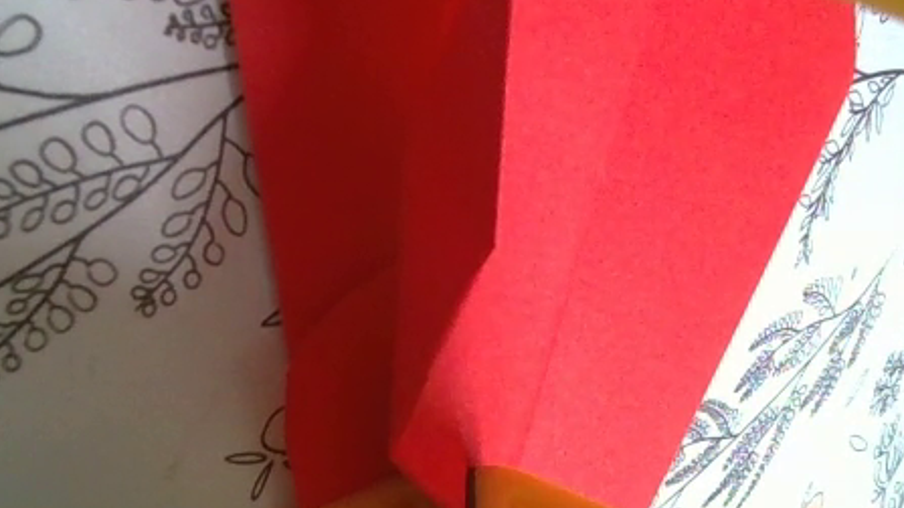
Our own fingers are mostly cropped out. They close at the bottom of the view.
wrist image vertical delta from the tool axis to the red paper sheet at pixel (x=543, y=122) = 4 cm up.
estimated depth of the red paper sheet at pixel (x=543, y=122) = 8 cm.
